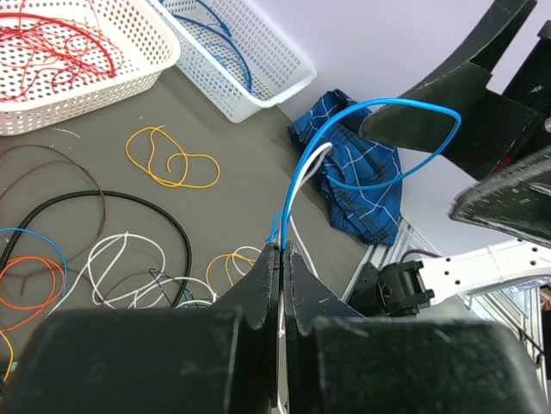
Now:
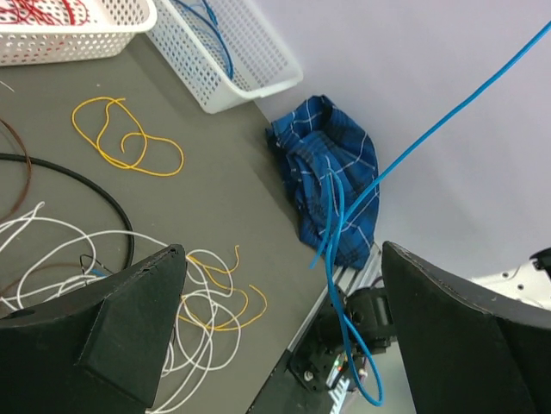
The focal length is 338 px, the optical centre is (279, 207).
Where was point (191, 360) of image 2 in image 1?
hidden
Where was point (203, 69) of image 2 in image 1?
[225, 86]
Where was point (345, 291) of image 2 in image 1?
[378, 266]
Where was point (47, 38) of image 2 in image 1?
[99, 92]
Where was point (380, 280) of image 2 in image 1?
[410, 253]
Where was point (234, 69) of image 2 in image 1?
[252, 75]
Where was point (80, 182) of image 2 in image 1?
[141, 204]
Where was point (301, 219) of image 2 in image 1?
[330, 207]
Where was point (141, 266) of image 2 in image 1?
on the gripper
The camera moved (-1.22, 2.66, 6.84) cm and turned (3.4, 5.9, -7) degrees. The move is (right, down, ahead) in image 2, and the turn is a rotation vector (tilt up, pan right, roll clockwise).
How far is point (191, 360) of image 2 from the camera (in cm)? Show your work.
In image 1: hidden, so can't triangulate
Depth by eye: about 39.8 cm
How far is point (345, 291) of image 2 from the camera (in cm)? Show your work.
In image 1: (378, 266)
Lens distortion: small
Corrected for the turn = (378, 266) rotated by (-3.4, -5.9, 7) degrees = (333, 295)
Shift in x = 333 - 345 = -12 px
Pixels from centre = 333 - 279 = 54 px
Depth = (focal length * move right - pixels from centre * move ahead) / shift = (338 * (-1.22) - 54 * 6.84) / (-12) = (-412.36 - 369.36) / (-12) = -781.72 / (-12) = 65.1 cm
